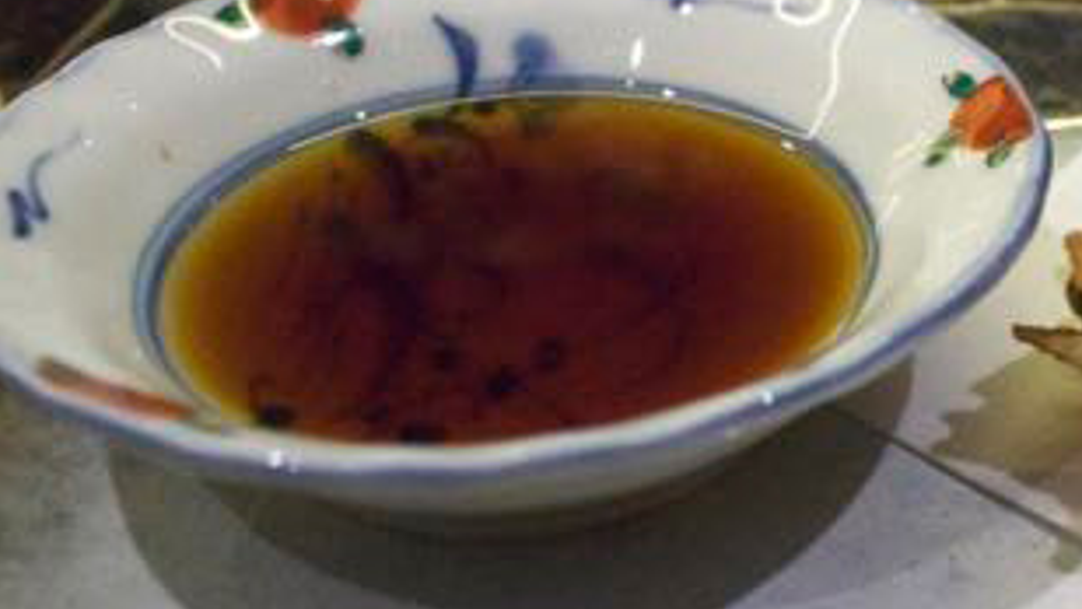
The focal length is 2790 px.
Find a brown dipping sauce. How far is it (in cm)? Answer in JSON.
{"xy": [509, 271], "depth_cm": 33.8}
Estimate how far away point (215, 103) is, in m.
0.335
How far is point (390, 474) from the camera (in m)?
0.267
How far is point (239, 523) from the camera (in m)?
0.301
